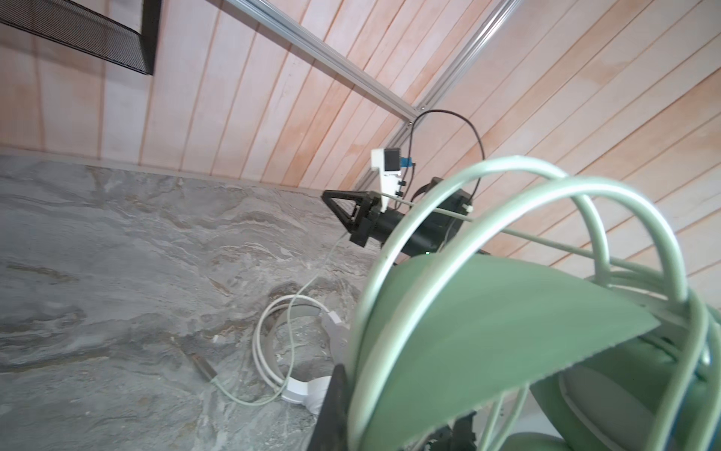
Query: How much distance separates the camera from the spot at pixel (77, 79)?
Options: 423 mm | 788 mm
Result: 423 mm
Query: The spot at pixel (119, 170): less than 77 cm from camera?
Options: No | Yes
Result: Yes
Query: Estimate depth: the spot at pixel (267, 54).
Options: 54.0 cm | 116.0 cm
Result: 54.0 cm
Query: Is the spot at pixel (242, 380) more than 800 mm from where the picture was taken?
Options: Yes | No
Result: No
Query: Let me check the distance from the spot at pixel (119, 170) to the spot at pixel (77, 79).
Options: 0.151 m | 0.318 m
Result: 0.151 m
